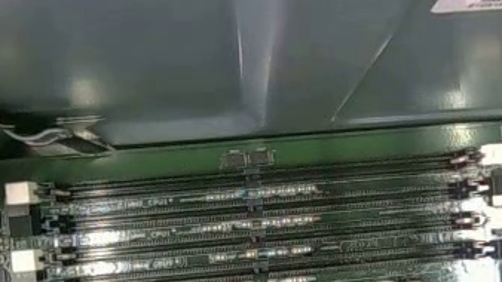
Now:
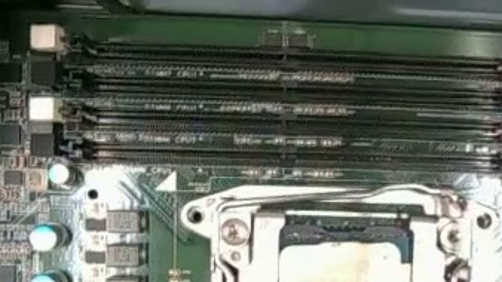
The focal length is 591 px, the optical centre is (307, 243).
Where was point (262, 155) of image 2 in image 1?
[236, 269]
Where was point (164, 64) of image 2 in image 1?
[134, 197]
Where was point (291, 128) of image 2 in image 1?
[262, 241]
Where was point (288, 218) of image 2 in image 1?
out of view
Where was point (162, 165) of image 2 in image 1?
out of view
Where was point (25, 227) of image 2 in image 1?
out of view
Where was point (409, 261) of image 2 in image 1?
out of view
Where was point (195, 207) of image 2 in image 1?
out of view
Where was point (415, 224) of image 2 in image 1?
out of view
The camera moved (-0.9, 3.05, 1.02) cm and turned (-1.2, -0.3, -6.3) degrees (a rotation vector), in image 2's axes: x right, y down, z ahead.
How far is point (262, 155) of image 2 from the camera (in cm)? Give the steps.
Match in image 1: (236, 269)
Lens distortion: small
With the camera's turn undone = (236, 269) rotated by (1.2, 0.3, 6.3) degrees = (237, 249)
Shift in y = 249 − 155 = 94 px
Pixels from centre = 249 − 243 = 6 px
Depth = (focal length × move down − pixels from centre × move ahead) / shift = (591 × 3.05 − 6 × 1.02) / 94 = (1802.55 − 6.12) / 94 = 1796.43 / 94 = 19.1 cm
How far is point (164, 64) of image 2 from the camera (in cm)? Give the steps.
Match in image 1: (134, 197)
Lens distortion: small
With the camera's turn undone = (134, 197) rotated by (1.2, 0.3, 6.3) degrees = (144, 166)
Shift in y = 166 − 64 = 102 px
Pixels from centre = 166 − 243 = -77 px
Depth = (focal length × move down − pixels from centre × move ahead) / shift = (591 × 3.05 − (-77) × 1.02) / 102 = (1802.55 − (-78.54)) / 102 = 1881.09 / 102 = 18.4 cm
